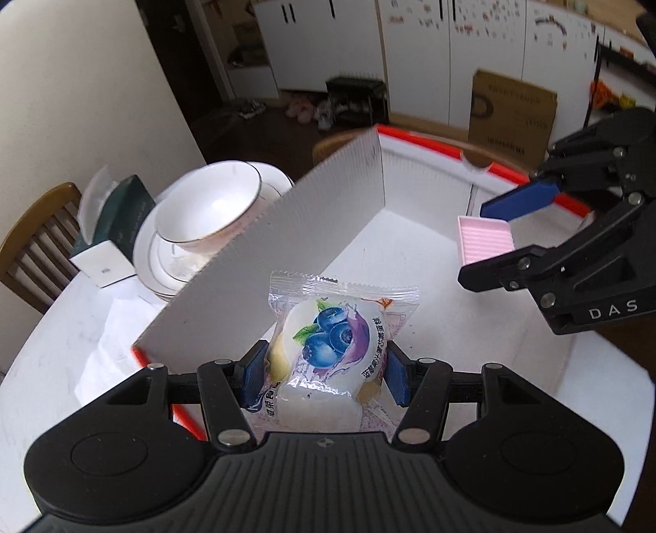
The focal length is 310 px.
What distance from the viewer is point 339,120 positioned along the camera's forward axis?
193.4 cm

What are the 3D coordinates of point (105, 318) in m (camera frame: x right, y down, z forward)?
(-0.293, 0.060, 0.332)

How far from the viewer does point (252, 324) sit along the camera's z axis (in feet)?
0.847

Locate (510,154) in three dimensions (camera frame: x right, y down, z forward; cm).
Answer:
(97.7, -62.4, 131.2)

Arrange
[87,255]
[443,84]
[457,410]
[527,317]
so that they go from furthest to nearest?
[443,84]
[87,255]
[527,317]
[457,410]

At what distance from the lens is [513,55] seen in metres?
1.010

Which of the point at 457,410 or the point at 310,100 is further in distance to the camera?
the point at 310,100

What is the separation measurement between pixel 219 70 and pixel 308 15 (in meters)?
1.227

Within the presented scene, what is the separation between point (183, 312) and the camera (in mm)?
193

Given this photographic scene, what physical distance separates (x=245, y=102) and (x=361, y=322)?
284.6 cm

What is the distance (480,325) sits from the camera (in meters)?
0.245

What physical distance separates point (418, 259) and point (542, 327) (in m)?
0.144

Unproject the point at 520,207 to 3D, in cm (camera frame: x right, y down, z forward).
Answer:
(12.1, -4.1, 15.9)

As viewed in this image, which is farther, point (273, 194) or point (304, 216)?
point (273, 194)

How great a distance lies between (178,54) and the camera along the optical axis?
1.985 m

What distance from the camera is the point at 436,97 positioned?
1498mm

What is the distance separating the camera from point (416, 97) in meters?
1.581

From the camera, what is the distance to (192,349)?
213 mm

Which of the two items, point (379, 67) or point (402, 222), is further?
point (379, 67)

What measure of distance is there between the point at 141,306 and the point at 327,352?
12.08 inches

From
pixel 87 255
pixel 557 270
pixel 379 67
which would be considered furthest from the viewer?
pixel 379 67

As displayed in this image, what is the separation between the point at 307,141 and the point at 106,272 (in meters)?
1.804

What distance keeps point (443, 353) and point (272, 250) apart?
0.164 metres
